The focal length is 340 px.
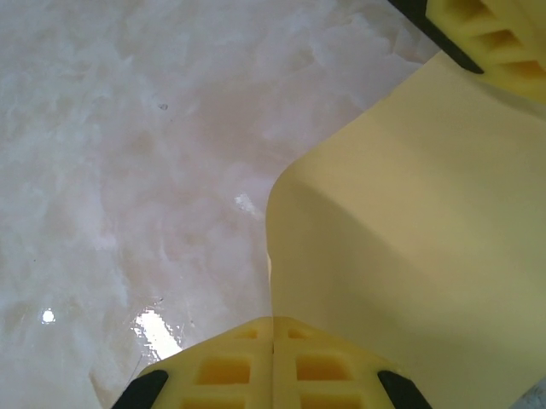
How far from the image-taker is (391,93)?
0.439ft

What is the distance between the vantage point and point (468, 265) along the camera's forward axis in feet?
0.342

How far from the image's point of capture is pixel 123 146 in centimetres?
16.3

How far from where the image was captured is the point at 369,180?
0.123 meters

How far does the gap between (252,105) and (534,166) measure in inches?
4.30

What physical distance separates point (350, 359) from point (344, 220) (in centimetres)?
6.1

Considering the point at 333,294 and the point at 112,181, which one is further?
the point at 112,181

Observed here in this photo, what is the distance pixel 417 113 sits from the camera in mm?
125

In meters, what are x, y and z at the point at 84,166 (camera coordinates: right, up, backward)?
(-0.094, 0.021, -0.165)

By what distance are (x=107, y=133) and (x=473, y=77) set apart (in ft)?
0.539

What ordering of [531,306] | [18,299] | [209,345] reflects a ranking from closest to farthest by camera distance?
[209,345] → [531,306] → [18,299]

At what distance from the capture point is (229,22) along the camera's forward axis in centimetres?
17.4

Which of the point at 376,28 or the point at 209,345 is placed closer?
the point at 209,345

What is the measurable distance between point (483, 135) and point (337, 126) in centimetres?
5.2

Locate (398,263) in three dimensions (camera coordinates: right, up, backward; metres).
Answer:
(0.042, -0.019, -0.111)

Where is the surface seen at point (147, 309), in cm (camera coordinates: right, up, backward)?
(-5.0, -4.0, -13.1)

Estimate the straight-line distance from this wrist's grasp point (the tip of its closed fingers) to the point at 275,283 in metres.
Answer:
0.030

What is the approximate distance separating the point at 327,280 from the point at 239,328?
4.5 centimetres

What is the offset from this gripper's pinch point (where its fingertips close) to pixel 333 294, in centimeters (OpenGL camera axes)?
(2.0, 0.5, -2.3)

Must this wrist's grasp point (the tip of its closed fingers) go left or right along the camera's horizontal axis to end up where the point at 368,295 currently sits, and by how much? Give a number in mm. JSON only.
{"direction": "right", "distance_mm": 31}

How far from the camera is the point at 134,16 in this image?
195 mm

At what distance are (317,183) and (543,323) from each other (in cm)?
8.1

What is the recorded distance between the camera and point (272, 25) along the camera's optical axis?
16.6cm

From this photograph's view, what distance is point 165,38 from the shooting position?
0.597 ft

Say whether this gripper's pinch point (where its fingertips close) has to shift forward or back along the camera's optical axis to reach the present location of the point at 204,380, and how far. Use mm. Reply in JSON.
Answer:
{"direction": "back", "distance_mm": 24}

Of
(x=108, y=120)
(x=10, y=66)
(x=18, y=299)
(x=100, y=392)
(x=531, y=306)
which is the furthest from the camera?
(x=10, y=66)

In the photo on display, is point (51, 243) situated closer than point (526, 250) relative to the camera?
No
